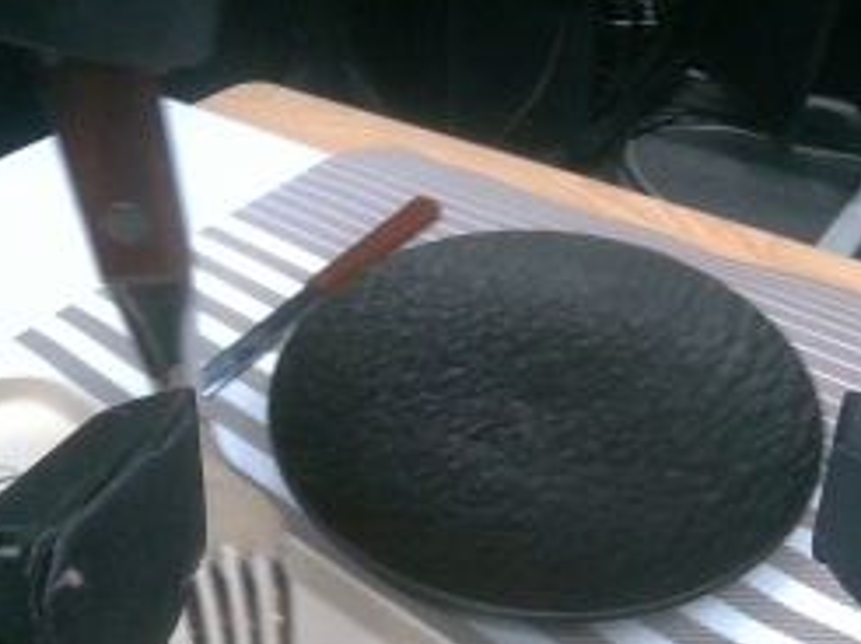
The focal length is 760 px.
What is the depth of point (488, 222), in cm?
42.0
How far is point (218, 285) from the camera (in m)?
0.384
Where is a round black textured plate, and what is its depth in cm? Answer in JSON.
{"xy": [551, 407], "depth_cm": 30.3}
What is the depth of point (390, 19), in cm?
147.6
